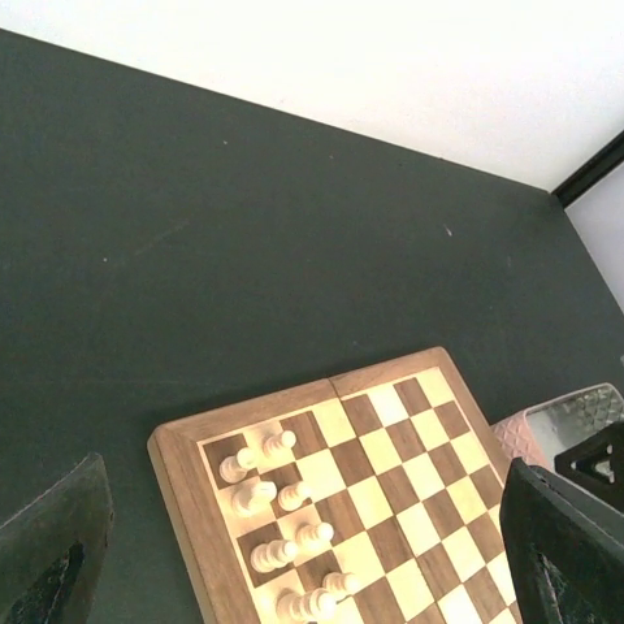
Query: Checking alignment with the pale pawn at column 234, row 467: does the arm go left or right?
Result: Left, as far as I can tell.
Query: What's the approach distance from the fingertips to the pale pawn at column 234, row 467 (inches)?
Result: 6.7 in.
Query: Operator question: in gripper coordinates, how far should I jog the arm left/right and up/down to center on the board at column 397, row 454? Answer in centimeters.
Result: The gripper should go 6.8 cm right and 19.8 cm down.
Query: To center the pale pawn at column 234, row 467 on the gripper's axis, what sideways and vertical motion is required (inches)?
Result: Move 1.8 in left and 5.9 in down.
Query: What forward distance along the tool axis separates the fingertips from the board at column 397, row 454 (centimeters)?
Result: 24.0 cm forward.
